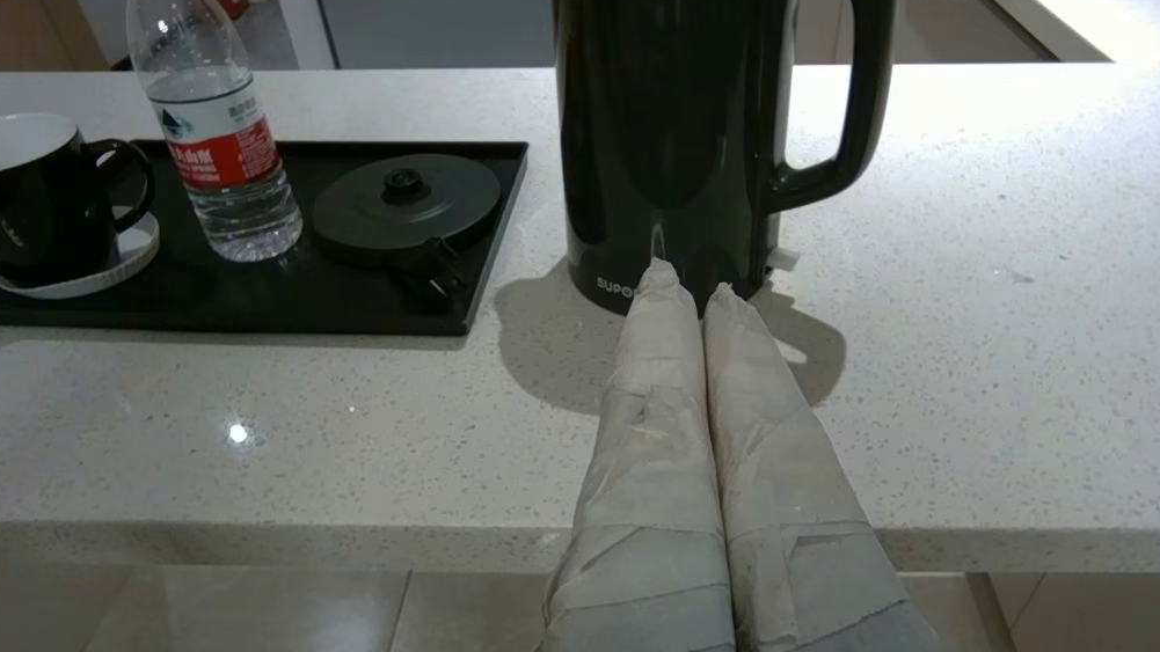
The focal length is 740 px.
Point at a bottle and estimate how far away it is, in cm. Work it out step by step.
Position in the image: (191, 61)
Opposite edges: (157, 119), (253, 78)
Size in the image = sqrt((253 - 157)^2 + (119 - 78)^2) = 104 px
Physical size: about 6.2 cm
Distance from the camera = focal length * physical size / size in the image = 740 * 6.2 / 104 = 44.1 cm
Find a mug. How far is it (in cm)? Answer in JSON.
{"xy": [11, 175], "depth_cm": 42.4}
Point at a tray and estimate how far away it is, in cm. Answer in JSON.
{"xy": [299, 293], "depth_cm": 49.3}
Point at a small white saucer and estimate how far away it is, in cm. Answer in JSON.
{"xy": [139, 239], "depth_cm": 52.1}
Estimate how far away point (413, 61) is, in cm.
184.8
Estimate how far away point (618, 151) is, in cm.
40.1
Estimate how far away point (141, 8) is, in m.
0.422
